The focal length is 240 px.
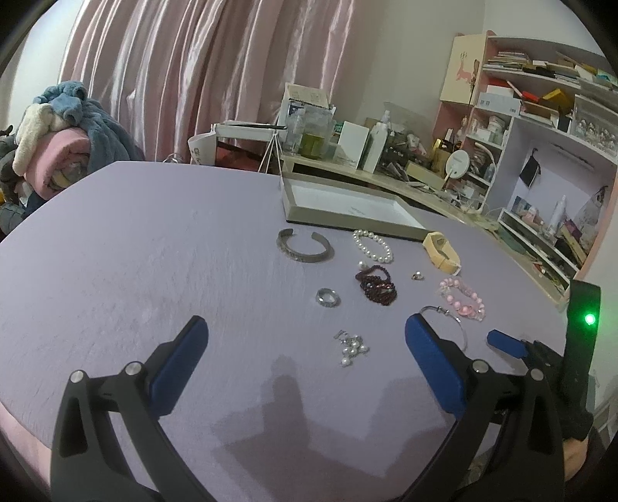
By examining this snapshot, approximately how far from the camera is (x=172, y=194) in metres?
0.34

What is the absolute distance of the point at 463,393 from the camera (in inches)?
2.18

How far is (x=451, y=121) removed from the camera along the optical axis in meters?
1.16

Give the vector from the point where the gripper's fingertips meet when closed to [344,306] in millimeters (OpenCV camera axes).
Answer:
(36, 18, 97)

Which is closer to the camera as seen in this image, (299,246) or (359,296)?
(359,296)

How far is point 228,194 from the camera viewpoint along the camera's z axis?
15.42 inches

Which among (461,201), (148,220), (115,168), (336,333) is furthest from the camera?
(461,201)

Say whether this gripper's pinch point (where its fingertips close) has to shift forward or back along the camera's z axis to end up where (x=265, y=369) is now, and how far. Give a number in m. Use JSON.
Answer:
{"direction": "forward", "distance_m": 0.022}

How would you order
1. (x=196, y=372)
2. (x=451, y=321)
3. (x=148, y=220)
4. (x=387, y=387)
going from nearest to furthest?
(x=196, y=372) → (x=387, y=387) → (x=451, y=321) → (x=148, y=220)

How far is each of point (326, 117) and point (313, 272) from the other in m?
0.81

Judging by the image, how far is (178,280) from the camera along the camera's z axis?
0.20 meters

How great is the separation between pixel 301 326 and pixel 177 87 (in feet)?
3.94

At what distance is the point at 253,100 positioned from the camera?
36.56 inches

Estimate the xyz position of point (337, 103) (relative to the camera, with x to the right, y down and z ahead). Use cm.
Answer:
(15.2, -78.4, 106.7)

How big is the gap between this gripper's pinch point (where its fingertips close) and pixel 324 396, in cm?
6.8

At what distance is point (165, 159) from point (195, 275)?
0.98 meters

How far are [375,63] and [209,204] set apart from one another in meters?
1.24

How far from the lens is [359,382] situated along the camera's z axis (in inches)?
6.24

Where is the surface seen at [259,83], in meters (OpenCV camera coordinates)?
(-0.228, -0.787, 0.891)

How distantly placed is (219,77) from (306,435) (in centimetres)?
126.4

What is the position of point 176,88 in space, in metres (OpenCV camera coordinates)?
(-0.625, -0.776, 0.792)

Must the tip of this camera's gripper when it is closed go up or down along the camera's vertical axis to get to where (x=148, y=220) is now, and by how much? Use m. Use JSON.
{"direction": "up", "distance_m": 0.078}

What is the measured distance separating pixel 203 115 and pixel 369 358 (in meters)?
1.17

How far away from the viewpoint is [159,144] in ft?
2.99

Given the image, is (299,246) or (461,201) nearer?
(299,246)

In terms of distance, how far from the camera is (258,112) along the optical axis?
99.5 centimetres
